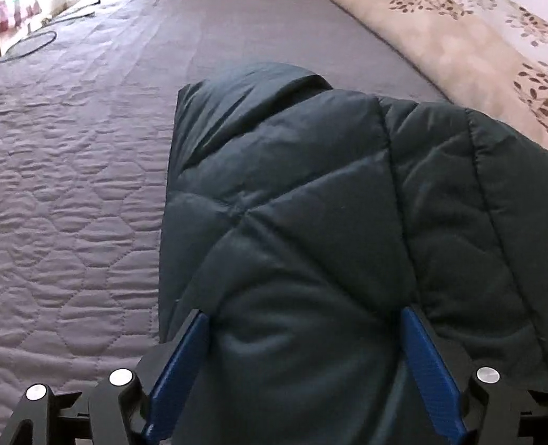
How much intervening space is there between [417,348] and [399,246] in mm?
42

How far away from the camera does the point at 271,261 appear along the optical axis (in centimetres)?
11.9

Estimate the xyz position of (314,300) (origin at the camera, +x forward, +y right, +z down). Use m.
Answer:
(0.113, 0.014, 0.028)

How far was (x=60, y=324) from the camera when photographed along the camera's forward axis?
0.604 feet

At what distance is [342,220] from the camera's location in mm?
121

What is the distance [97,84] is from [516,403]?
0.538 metres

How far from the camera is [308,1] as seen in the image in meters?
0.984

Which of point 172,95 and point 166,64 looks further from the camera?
point 166,64

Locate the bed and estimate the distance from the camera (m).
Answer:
(45, 171), 0.273 m

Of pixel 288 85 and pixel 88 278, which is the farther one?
pixel 88 278

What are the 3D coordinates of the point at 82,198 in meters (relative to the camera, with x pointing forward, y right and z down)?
(0.259, -0.178, -0.023)

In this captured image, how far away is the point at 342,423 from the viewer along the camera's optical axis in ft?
0.307

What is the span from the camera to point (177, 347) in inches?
3.54

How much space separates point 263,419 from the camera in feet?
0.321

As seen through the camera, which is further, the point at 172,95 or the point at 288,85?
the point at 172,95

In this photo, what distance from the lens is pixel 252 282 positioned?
0.118 meters

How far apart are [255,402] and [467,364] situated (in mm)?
72

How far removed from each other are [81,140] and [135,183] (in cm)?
11.1
